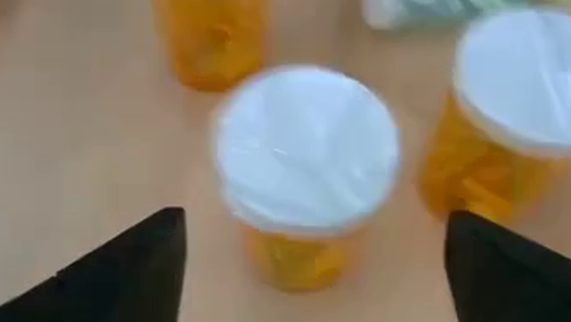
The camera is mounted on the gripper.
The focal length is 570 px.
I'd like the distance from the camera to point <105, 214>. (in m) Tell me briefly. It's about 0.202 m away.
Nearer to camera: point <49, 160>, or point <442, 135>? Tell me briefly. point <442, 135>
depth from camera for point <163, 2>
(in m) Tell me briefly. Its depth is about 0.183 m.
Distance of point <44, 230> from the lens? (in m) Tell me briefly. 0.199 m, roughly.
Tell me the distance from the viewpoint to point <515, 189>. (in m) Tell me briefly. That's 0.174 m.
